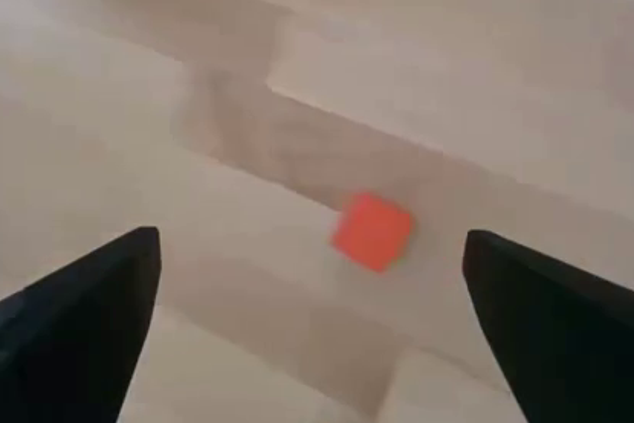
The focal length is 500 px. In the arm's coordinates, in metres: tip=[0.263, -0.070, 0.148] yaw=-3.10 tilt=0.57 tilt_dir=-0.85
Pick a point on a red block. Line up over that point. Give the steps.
Red block: at (371, 229)
Spot straight below the gripper: (405, 217)
Gap right in the image ≈ -0.017 m
Gap up in the image ≈ -0.006 m
Image right, in the arm's axes = (cos(yaw), sin(yaw)) = (cos(-3.10), sin(-3.10)) = (-0.999, -0.042)
Image up, in the arm's axes = (-sin(yaw), cos(yaw)) = (0.042, -0.999)
Move = gap right × image right + gap up × image up = -0.017 × (-0.999, -0.042) + (-0.006) × (0.042, -0.999) = (0.017, 0.007) m
New position = tip + move = (0.263, -0.070) + (0.017, 0.007) = (0.280, -0.063) m
Distance to move = √(0.017² + 0.007²) = 0.018 m
Lined up before moving (within 0.02 m)? 0.018 < 0.02, so yes
